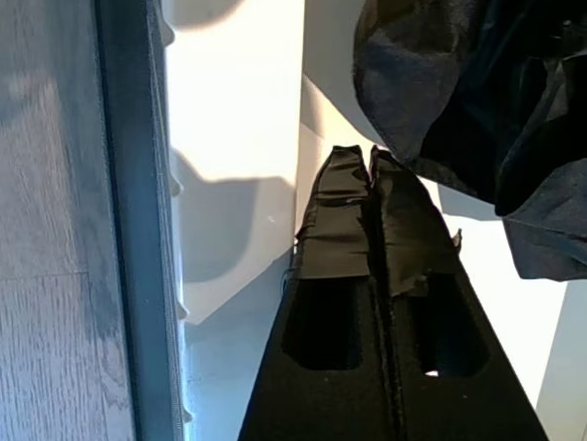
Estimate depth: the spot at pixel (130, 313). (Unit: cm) ~58.5 centimeters
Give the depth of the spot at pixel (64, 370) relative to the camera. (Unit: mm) ~597 millimeters
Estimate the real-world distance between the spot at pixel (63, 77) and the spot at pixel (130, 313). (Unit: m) ~0.220 meters
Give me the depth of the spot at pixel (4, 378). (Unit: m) ~0.585 meters
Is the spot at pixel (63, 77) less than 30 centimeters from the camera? no
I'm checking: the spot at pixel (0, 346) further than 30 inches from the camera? no
